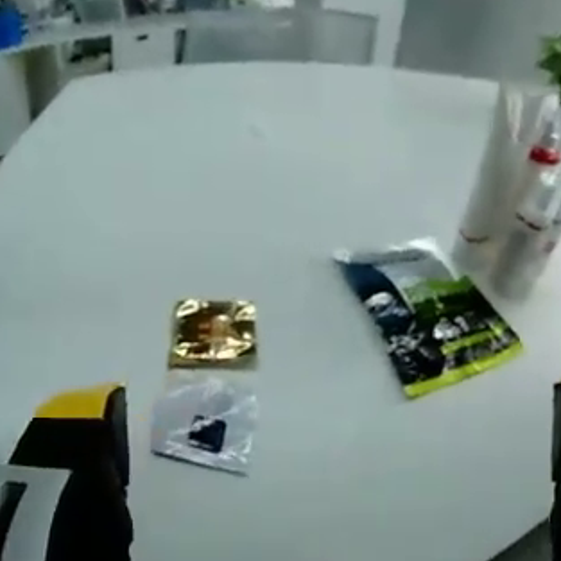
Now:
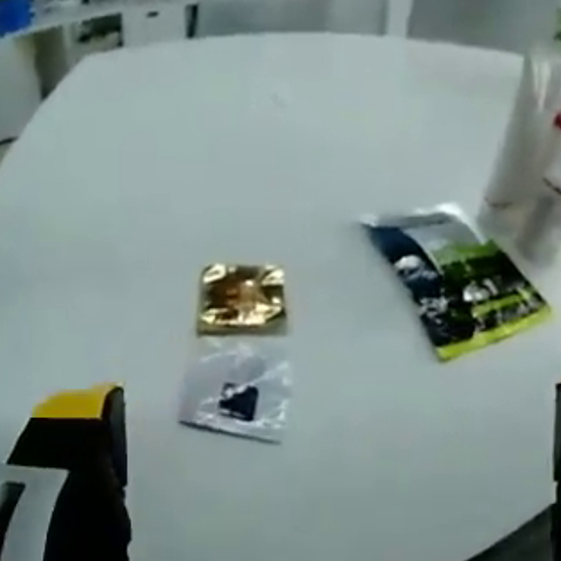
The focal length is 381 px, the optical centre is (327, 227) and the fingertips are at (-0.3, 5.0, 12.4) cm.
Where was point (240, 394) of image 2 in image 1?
[209, 427]
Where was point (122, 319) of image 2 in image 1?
[98, 348]
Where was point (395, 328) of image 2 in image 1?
[364, 366]
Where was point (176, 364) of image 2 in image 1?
[148, 394]
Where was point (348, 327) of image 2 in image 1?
[317, 363]
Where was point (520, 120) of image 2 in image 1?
[495, 153]
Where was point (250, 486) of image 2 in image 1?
[216, 516]
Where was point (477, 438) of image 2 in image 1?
[445, 473]
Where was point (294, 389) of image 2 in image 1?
[261, 423]
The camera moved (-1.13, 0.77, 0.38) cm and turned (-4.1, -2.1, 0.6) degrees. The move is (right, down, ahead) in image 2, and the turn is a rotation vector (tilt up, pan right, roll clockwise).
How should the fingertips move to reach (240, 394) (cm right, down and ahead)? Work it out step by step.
Match in image 1: (209, 427)
Lens distortion: too large to triangulate
Depth by eye: about 21.1 cm
Right of the camera: about -5.2 cm
Down from the camera: about 10.1 cm
Offset = (right, down, depth) - fingertips = (-5.2, 10.1, 21.1) - (-0.3, 5.0, 12.4) = (-4.9, 5.1, 8.7) cm
Between the fingers? no
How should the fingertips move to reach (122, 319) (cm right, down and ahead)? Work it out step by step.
Match in image 1: (98, 348)
Lens distortion: too large to triangulate
Depth by eye: about 24.0 cm
Right of the camera: about -14.8 cm
Down from the camera: about 6.7 cm
Offset = (right, down, depth) - fingertips = (-14.8, 6.7, 24.0) - (-0.3, 5.0, 12.4) = (-14.5, 1.7, 11.6) cm
Between the fingers? no
